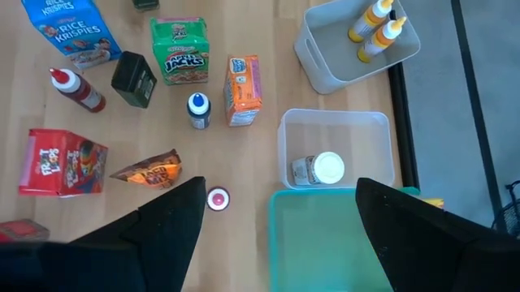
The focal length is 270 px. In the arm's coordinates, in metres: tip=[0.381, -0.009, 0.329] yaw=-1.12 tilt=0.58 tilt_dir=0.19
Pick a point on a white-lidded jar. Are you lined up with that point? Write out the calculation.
White-lidded jar: at (318, 169)
Where the gripper would land: (231, 196)
Offset right in the picture ≈ 0.112 m
Offset up in the picture ≈ 0.036 m
Picture right, in the arm's axes = (cos(yaw), sin(yaw)) = (cos(-1.12), sin(-1.12)) = (0.436, -0.900)
Picture up, in the arm's axes = (-sin(yaw), cos(yaw)) = (0.900, 0.436)
Move = offset right * picture right + offset up * picture up = 0.112 * (0.436, -0.900) + 0.036 * (0.900, 0.436) = (0.081, -0.085) m
New position = tip + move = (0.381, -0.009) + (0.081, -0.085) = (0.462, -0.094) m
Distance to move = sqrt(0.081^2 + (-0.085)^2) = 0.117 m
Lined up (within 0.02 m)? 0.117 >= 0.02, so no
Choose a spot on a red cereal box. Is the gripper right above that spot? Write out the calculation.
Red cereal box: at (66, 159)
Where the gripper would land: (231, 196)
Offset right in the picture ≈ -0.200 m
Offset up in the picture ≈ 0.040 m
Picture right, in the arm's axes = (cos(yaw), sin(yaw)) = (cos(-1.12), sin(-1.12)) = (0.436, -0.900)
Picture up, in the arm's axes = (-sin(yaw), cos(yaw)) = (0.900, 0.436)
Move = offset right * picture right + offset up * picture up = -0.200 * (0.436, -0.900) + 0.040 * (0.900, 0.436) = (-0.051, 0.197) m
New position = tip + move = (0.381, -0.009) + (-0.051, 0.197) = (0.330, 0.188) m
Distance to move = sqrt((-0.051)^2 + 0.197^2) = 0.203 m
Lined up (within 0.02 m)? 0.203 >= 0.02, so no
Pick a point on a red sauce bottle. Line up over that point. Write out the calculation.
Red sauce bottle: at (73, 86)
Where the gripper would land: (231, 196)
Offset right in the picture ≈ -0.213 m
Offset up in the picture ≈ 0.138 m
Picture right, in the arm's axes = (cos(yaw), sin(yaw)) = (cos(-1.12), sin(-1.12)) = (0.436, -0.900)
Picture up, in the arm's axes = (-sin(yaw), cos(yaw)) = (0.900, 0.436)
Move = offset right * picture right + offset up * picture up = -0.213 * (0.436, -0.900) + 0.138 * (0.900, 0.436) = (0.031, 0.252) m
New position = tip + move = (0.381, -0.009) + (0.031, 0.252) = (0.412, 0.243) m
Distance to move = sqrt(0.031^2 + 0.252^2) = 0.254 m
Lined up before the move (within 0.02 m)? 0.254 >= 0.02, so no
